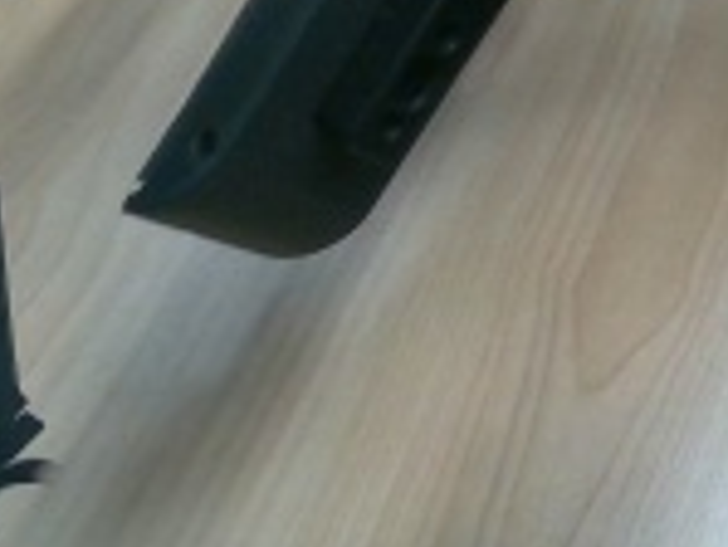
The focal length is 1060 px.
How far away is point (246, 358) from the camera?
226 mm

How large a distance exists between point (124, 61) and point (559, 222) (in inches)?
4.59

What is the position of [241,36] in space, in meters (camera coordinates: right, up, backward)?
(-0.012, 0.024, -0.105)

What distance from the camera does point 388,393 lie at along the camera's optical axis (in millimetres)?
222

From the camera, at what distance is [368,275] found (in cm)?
23.6

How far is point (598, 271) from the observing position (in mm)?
236

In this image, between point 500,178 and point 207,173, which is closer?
point 207,173

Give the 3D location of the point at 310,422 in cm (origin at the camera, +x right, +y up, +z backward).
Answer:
(-1.1, -3.0, -21.9)

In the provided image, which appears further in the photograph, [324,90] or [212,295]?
[212,295]

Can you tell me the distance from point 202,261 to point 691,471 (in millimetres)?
112

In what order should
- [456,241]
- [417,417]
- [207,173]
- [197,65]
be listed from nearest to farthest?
[207,173], [417,417], [456,241], [197,65]

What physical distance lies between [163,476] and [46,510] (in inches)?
0.91

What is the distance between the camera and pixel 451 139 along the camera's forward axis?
0.26 m

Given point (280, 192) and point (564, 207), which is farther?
point (564, 207)

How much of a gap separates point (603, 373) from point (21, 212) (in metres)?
0.14

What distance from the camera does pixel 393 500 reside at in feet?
0.69

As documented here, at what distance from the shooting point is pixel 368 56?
104mm

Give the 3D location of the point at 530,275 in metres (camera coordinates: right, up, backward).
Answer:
(0.037, 0.000, -0.236)

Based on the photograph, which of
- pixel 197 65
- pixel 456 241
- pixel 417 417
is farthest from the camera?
pixel 197 65

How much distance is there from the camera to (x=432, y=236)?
24.1 cm

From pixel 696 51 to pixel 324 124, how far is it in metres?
0.19

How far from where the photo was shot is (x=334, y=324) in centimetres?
23.0

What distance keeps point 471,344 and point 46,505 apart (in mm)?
92
